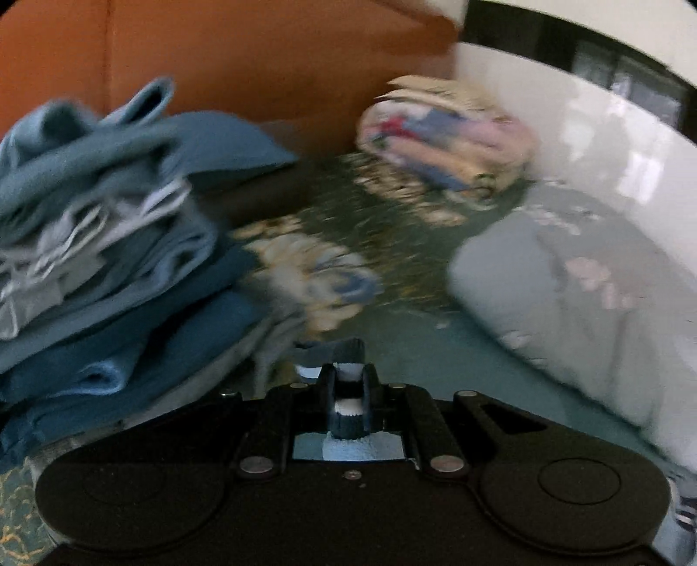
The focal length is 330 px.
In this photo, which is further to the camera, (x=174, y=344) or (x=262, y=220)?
(x=262, y=220)

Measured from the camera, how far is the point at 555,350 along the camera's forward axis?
0.321 m

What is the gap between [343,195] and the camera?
63.9cm

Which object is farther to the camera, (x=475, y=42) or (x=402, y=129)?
(x=475, y=42)

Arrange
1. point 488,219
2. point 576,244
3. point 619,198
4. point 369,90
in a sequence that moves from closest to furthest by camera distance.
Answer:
point 576,244, point 488,219, point 369,90, point 619,198

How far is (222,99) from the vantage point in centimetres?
51.1

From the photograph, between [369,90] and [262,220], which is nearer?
[262,220]

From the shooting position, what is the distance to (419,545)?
0.132ft

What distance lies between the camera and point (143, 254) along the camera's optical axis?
152mm

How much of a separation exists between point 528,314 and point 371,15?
879 mm

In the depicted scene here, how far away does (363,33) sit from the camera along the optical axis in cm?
68.4

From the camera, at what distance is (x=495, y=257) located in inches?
14.33

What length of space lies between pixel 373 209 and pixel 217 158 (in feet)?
1.029

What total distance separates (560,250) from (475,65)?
1.339m

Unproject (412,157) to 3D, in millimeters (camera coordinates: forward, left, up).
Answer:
(796, -152, 350)

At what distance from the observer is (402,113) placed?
0.760m

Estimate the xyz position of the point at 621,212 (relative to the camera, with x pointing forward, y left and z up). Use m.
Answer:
(1.096, -1.239, 0.365)

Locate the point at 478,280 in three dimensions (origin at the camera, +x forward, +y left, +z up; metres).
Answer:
(0.359, -0.145, 0.013)

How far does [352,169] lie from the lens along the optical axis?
766 mm

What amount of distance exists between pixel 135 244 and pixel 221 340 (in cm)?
8.2

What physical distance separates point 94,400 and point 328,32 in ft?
2.747

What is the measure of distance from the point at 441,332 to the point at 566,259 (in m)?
0.237

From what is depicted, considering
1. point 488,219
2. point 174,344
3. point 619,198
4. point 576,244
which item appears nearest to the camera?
point 174,344
